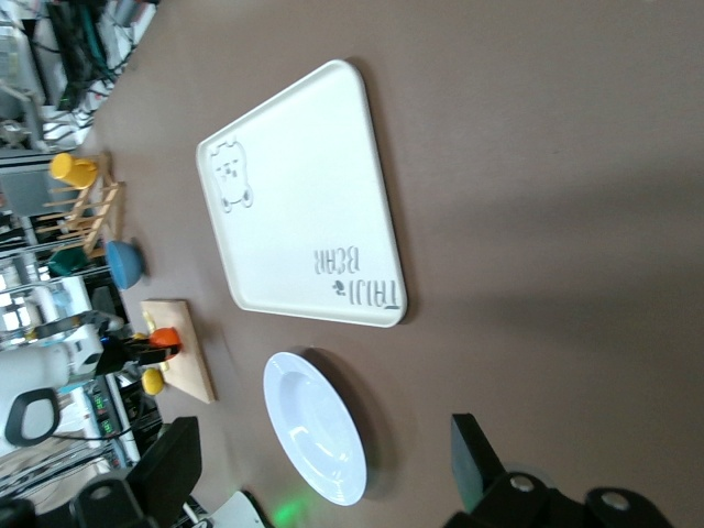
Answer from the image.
At which pixel can you see the distant orange, and how far away, in inches? (Use unknown if it's out of view.) -> column 165, row 339, 38.5 in
Which has the larger depth value, the spot at column 337, row 351 or the spot at column 660, row 190? -> the spot at column 337, row 351
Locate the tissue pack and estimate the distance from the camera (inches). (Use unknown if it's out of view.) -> unknown
Find the tray. Give the pixel, then the depth in inches. (Use unknown if it's out of view.) -> column 301, row 209, 20.1 in
How far into the scene is the spot at column 625, row 481, counting from the camera? -> about 12.1 in
Where in the image do you see a plate, and how far from the camera (in inches)? (Use unknown if it's out of view.) -> column 316, row 443, 24.4 in
